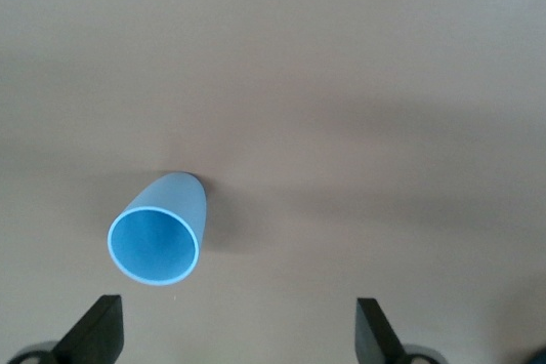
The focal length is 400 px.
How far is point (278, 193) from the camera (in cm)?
43.3
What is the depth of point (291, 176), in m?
0.42
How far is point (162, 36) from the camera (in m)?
0.38
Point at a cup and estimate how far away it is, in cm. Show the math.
Pixel: (156, 235)
Edges: (126, 273), (204, 191)
Apparent size = sqrt((204 - 126)^2 + (273 - 191)^2) = 113 px
Actual size ≈ 11.0 cm
Distance = focal length * actual size / apparent size = 400 * 11.0 / 113 = 38.9 cm
